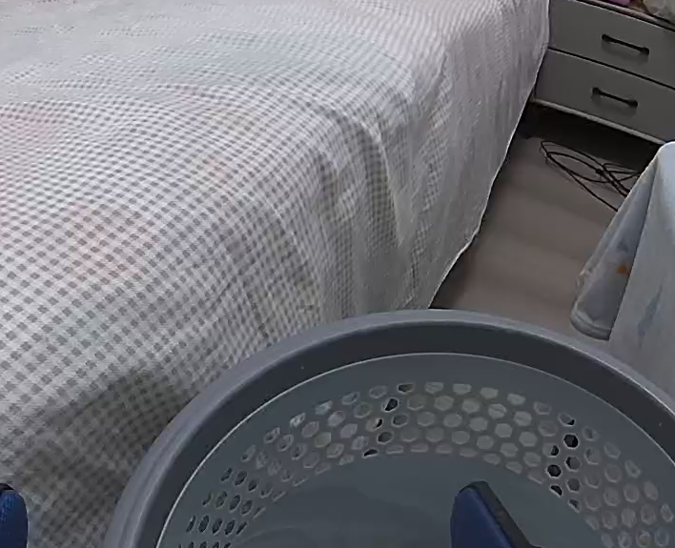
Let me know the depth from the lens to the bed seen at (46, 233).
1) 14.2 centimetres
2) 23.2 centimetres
2)
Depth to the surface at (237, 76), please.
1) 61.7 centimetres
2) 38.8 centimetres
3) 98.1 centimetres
2)
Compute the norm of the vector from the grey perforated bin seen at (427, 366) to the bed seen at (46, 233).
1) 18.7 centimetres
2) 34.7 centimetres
1)
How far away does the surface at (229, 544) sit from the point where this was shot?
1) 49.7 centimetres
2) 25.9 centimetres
2)
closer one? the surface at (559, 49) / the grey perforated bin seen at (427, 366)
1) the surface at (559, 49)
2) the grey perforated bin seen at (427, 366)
2)
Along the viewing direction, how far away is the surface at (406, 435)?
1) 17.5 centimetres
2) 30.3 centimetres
2)
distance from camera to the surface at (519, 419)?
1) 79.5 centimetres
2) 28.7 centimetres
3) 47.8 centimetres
2)
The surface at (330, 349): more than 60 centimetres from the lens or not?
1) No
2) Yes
1)
